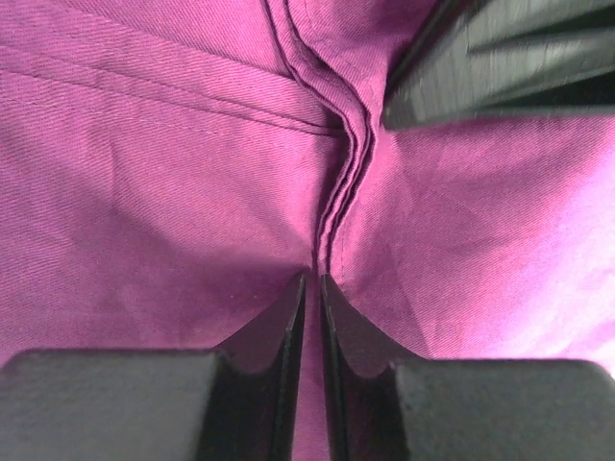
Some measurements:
[request] Is the spot at pixel 241,434 or is the fabric at pixel 173,192 the farther one from the camera?
[A] the spot at pixel 241,434
[B] the fabric at pixel 173,192
[reply] [B]
[request] between the spot at pixel 298,28 and the spot at pixel 209,265 which is further from camera
[A] the spot at pixel 209,265
[B] the spot at pixel 298,28
[reply] [A]
[request] Estimate the camera's range to the spot at pixel 36,72.
[A] 0.34m
[B] 0.17m
[C] 0.66m
[D] 0.09m
[reply] [D]
[request] Can you tell if the spot at pixel 222,61 is more than 0.2m away from the camera?
[A] No
[B] Yes
[reply] [A]
[request] What's the distance from my viewpoint to the spot at pixel 165,101?
[A] 0.15m
[B] 0.10m
[reply] [B]
[request] Could you estimate how far the spot at pixel 193,241 is from the camera?
[A] 0.08m
[B] 0.12m
[reply] [B]
